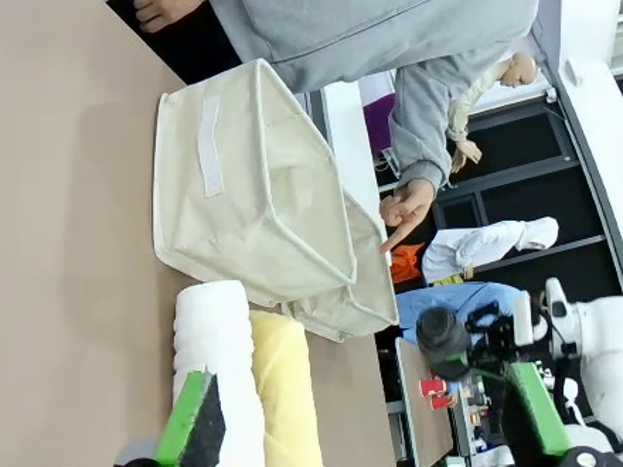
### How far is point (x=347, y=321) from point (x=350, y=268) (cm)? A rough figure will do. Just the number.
17

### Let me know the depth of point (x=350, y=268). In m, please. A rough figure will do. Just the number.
0.73

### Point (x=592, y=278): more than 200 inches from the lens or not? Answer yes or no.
No

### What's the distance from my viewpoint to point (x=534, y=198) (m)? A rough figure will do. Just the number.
3.74

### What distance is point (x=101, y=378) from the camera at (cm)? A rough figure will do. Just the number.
39

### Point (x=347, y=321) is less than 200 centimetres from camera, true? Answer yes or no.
Yes

